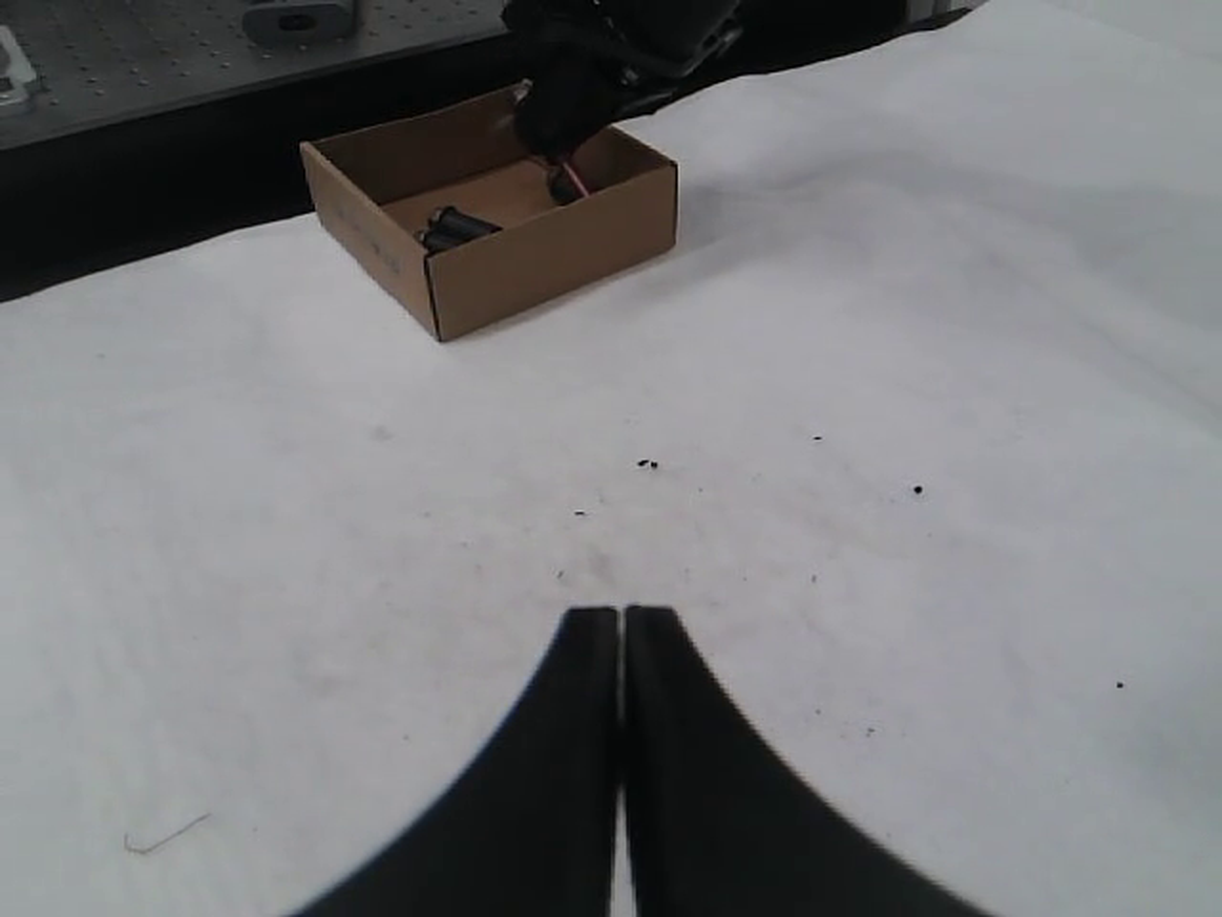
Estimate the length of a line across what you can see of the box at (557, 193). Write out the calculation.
True span ~ 17.8 cm
Endpoints: (348, 249), (672, 163)
Span in pixels = sqrt((672 - 348)**2 + (249 - 163)**2) = 335 px
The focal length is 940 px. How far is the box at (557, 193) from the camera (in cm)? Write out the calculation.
Distance = focal length * true span / span in pixels = 940 * 17.8 / 335 = 49.9 cm
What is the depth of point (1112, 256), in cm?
49.6
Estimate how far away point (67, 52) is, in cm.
60.8
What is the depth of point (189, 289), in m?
0.497
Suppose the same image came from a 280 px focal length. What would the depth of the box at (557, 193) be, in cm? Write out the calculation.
Distance = focal length * true span / span in pixels = 280 * 17.8 / 335 = 14.9 cm
